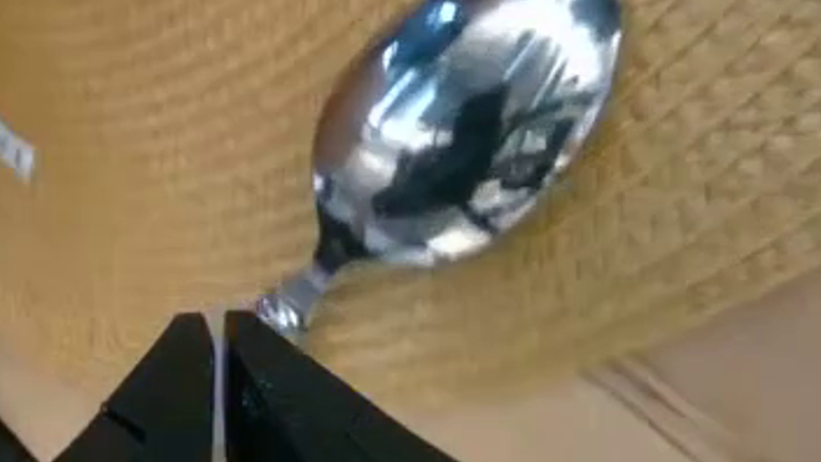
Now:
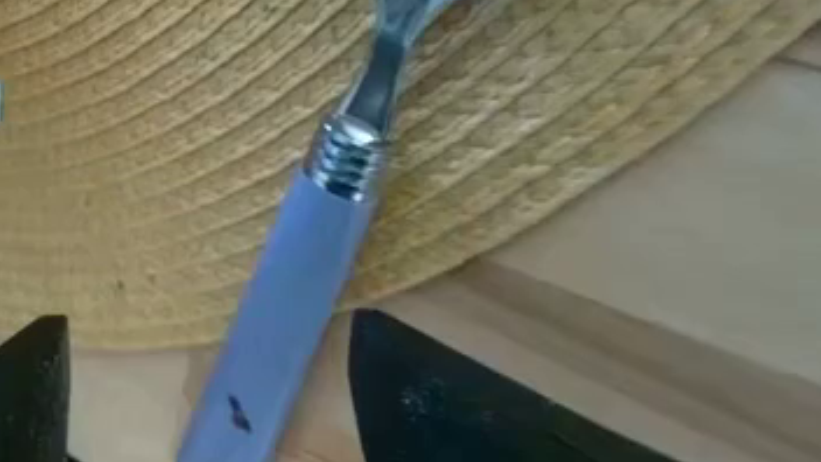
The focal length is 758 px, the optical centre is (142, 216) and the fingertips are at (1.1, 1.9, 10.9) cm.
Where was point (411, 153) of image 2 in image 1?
[325, 332]
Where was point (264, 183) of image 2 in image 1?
[219, 307]
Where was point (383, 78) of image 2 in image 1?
[321, 271]
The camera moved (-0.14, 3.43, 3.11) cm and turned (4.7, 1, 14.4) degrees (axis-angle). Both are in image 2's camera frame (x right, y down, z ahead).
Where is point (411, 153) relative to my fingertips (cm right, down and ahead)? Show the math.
Match in image 1: (325, 332)
Lens distortion: small
Corrected for the turn = (325, 332) rotated by (-4.7, -1, -14.4) degrees = (345, 347)
Shift in y = 347 - 153 = 194 px
Pixels from centre = 347 - 216 = 131 px
Depth = (focal length * move down - pixels from centre * move ahead) / shift = (758 * 3.43 - 131 * 3.11) / 194 = (2599.94 - 407.41) / 194 = 2192.53 / 194 = 11.3 cm
Right of the camera = (x - centre x) * depth / focal length = (411 - 142) * 11.3 / 758 = 4.0 cm
Down from the camera = (y - centre y) * depth / focal length = (153 - 216) * 11.3 / 758 = -0.9 cm
Offset = (right, down, depth) - fingertips = (4.0, -0.9, 11.3) - (1.1, 1.9, 10.9) = (2.9, -2.8, 0.4) cm
Between the fingers? no
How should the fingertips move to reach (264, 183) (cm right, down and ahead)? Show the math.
Match in image 1: (219, 307)
Lens distortion: small
Corrected for the turn = (219, 307) rotated by (-4.7, -1, -14.4) degrees = (235, 349)
Shift in y = 349 - 183 = 166 px
Pixels from centre = 349 - 216 = 133 px
Depth = (focal length * move down - pixels from centre * move ahead) / shift = (758 * 3.43 - 133 * 3.11) / 166 = (2599.94 - 413.63) / 166 = 2186.31 / 166 = 13.2 cm
Right of the camera = (x - centre x) * depth / focal length = (264 - 142) * 13.2 / 758 = 2.1 cm
Down from the camera = (y - centre y) * depth / focal length = (183 - 216) * 13.2 / 758 = -0.6 cm
Offset = (right, down, depth) - fingertips = (2.1, -0.6, 13.2) - (1.1, 1.9, 10.9) = (1.0, -2.5, 2.3) cm
Between the fingers? no
